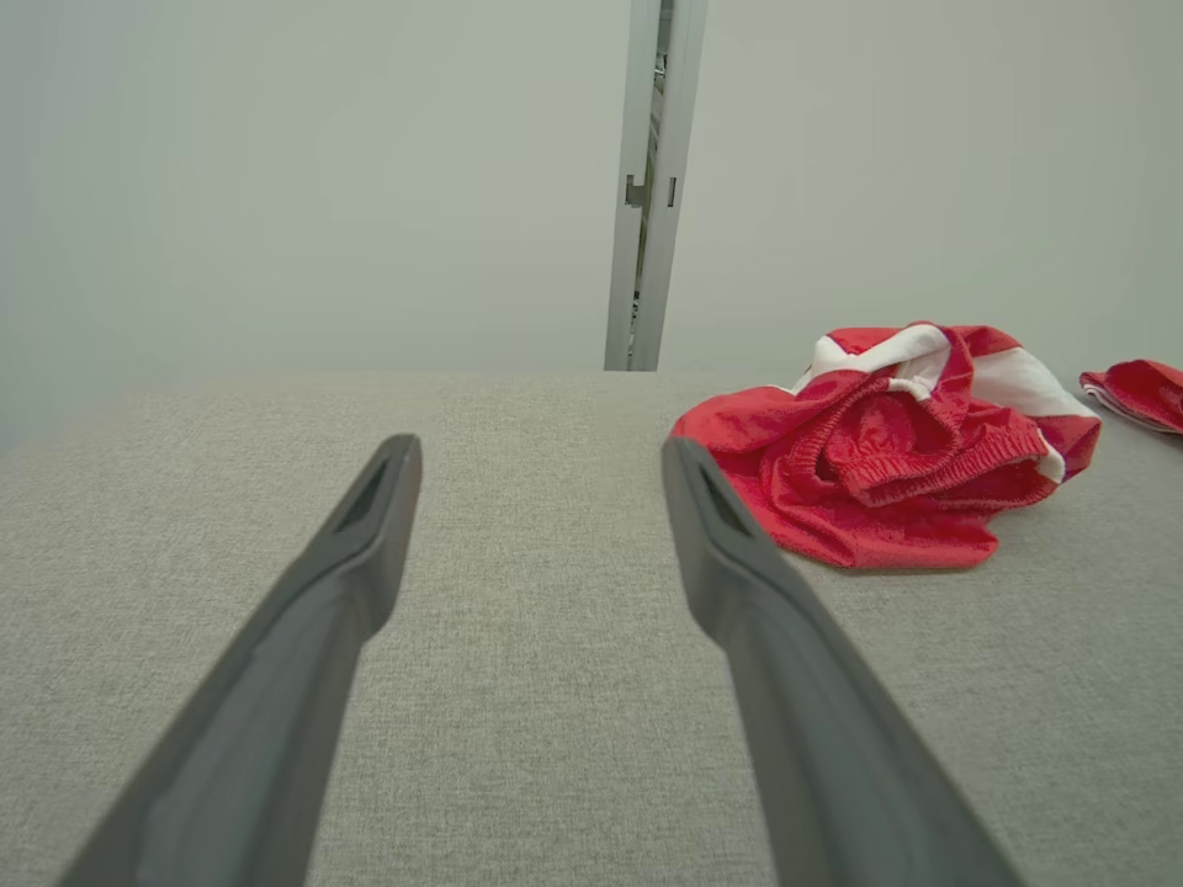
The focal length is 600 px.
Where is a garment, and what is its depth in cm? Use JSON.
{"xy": [926, 433], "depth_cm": 29.8}
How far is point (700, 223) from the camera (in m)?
0.762
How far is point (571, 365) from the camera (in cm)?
84.1
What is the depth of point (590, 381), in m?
0.502
